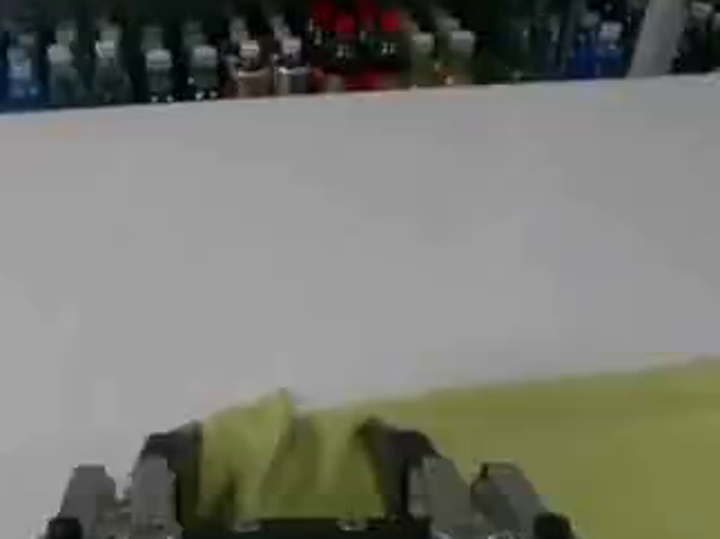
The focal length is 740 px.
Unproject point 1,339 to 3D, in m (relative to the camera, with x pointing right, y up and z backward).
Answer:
(-0.132, -0.026, -0.254)

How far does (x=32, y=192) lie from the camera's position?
1.092 feet

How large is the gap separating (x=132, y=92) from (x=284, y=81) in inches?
9.32

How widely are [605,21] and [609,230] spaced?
97.6 centimetres

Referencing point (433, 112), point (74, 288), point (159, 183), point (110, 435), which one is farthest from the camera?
point (433, 112)

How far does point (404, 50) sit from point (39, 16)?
0.590 metres

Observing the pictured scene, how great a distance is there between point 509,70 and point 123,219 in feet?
3.322

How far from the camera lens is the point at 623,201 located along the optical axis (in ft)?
1.182

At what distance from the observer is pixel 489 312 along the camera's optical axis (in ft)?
0.957

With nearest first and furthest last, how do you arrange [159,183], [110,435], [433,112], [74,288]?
[110,435] < [74,288] < [159,183] < [433,112]

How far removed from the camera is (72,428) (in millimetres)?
227

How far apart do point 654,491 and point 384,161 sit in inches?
7.93

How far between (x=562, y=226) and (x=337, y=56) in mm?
870

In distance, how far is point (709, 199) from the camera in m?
0.367

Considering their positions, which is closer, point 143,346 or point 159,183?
point 143,346

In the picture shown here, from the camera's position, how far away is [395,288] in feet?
0.978

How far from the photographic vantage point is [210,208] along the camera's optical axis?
333 millimetres

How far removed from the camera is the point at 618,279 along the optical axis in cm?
31.4

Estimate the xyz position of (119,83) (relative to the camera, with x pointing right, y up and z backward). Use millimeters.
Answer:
(-367, 285, -1079)

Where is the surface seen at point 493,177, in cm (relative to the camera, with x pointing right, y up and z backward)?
(6.3, 4.5, -37.2)

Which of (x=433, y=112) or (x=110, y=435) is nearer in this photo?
(x=110, y=435)

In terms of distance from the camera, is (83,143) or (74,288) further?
(83,143)

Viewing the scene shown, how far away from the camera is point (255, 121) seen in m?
0.401
